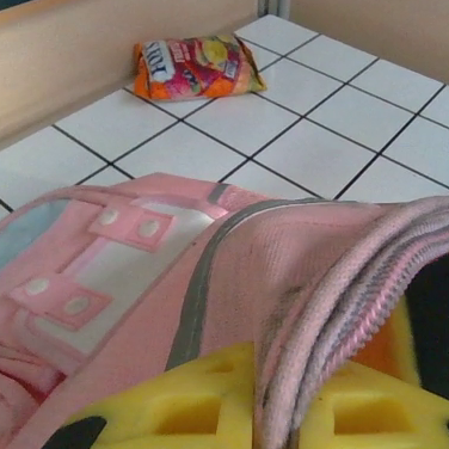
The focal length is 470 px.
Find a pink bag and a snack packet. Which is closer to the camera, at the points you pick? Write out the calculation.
Pink bag: pixel (18, 350), depth ≈ 25.8 cm
Snack packet: pixel (214, 66), depth ≈ 56.1 cm
Depths: 25.8 < 56.1
Closer: pink bag
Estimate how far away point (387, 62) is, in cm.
66.0
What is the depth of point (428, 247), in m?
0.091
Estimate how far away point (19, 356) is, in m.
0.256
